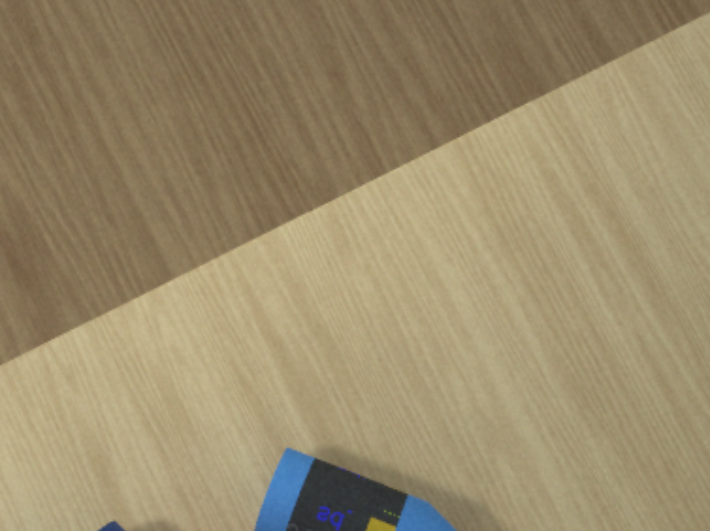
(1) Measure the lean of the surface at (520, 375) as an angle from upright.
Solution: 90°
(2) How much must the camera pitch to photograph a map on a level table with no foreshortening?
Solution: 12°
